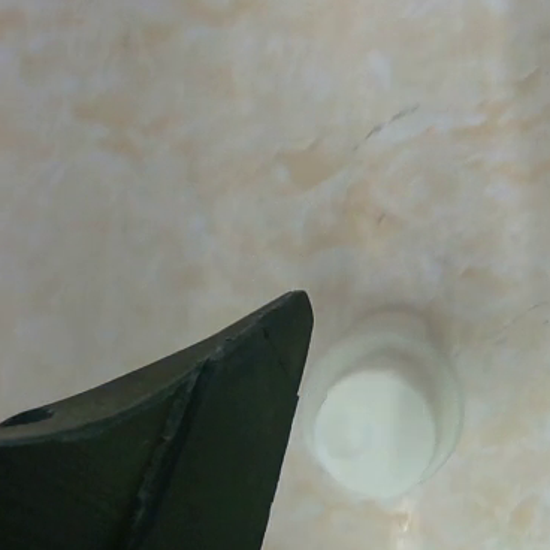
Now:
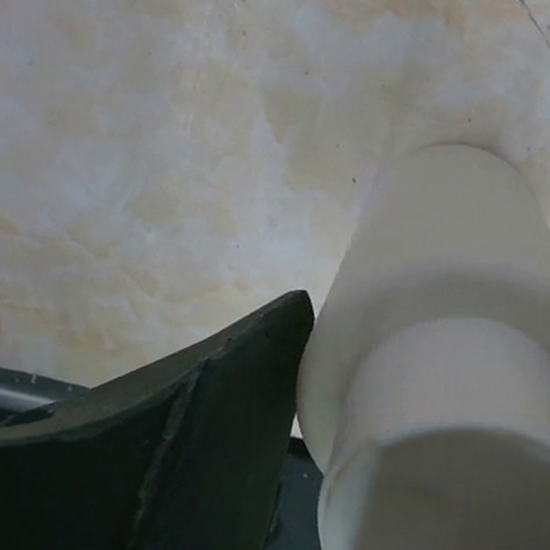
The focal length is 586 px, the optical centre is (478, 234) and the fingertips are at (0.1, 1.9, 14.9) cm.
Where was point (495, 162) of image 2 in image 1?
[408, 316]
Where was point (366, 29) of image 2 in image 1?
[312, 259]
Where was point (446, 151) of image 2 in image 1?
[373, 315]
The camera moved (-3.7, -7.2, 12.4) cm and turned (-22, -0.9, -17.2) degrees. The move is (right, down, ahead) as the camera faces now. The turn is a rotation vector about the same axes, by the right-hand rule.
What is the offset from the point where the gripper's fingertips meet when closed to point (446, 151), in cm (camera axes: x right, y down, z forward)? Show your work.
Same point in image 1: (373, 315)
Lens distortion: small
Corrected for the turn = (373, 315) rotated by (22, 0.9, 17.2) degrees = (394, 55)
Disparity in y = 55 - 151 = -96 px
Pixels from centre = 55 - 234 = -179 px
Depth = (focal length · move down - pixels from centre · move ahead) / disparity = (586 · (-7.2) - (-179) · 12.4) / (-96) = (-4219.2 - (-2219.6)) / (-96) = -1999.6 / (-96) = 20.8 cm
Right of the camera = (x - centre x) · depth / focal length = (446 - 478) · 20.8 / 586 = -1.1 cm
Down from the camera = (y - centre y) · depth / focal length = (151 - 234) · 20.8 / 586 = -2.9 cm
Offset = (right, down, depth) - fingertips = (-1.1, -2.9, 20.8) - (0.1, 1.9, 14.9) = (-1.2, -4.8, 5.9) cm
Between the fingers? no
